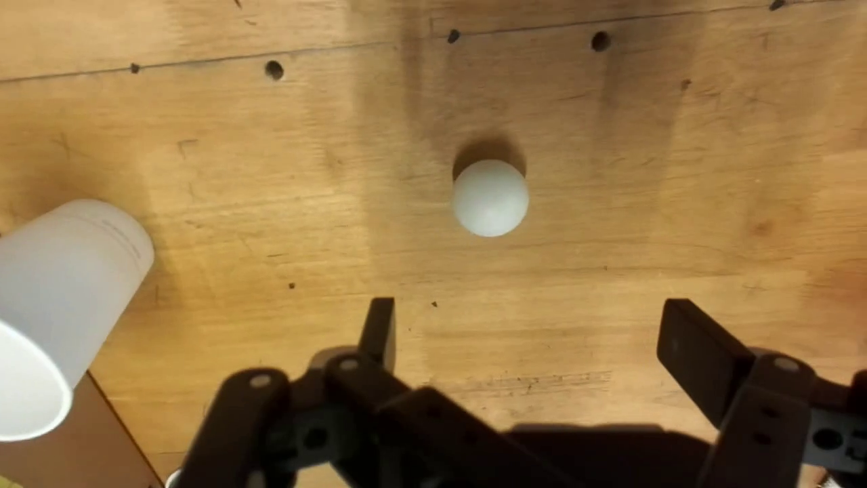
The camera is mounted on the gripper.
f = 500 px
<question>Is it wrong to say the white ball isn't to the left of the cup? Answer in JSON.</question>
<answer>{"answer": "no"}</answer>
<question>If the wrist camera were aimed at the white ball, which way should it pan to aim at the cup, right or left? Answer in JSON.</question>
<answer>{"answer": "left"}</answer>
